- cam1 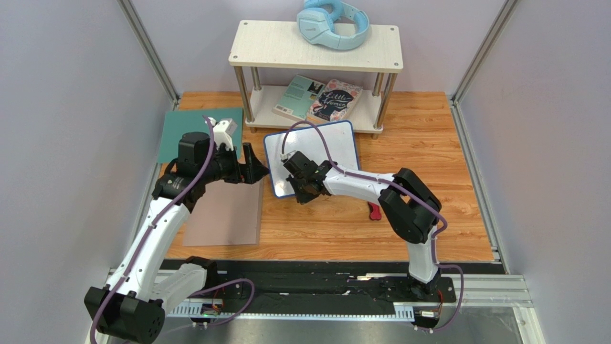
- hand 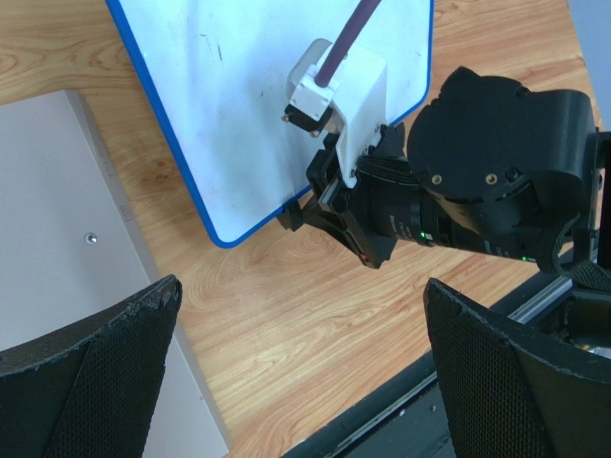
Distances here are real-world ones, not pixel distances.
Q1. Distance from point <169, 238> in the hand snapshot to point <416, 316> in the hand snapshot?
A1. 27.6 centimetres.

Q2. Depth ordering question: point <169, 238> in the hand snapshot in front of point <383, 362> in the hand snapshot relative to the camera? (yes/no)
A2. Yes.

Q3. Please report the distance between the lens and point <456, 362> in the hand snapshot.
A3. 11.6 centimetres.

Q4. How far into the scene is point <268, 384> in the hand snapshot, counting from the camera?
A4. 36.9 centimetres.

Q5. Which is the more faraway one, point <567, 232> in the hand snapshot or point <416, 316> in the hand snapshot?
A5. Point <416, 316> in the hand snapshot.

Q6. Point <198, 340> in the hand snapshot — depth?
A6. 34.4 centimetres.

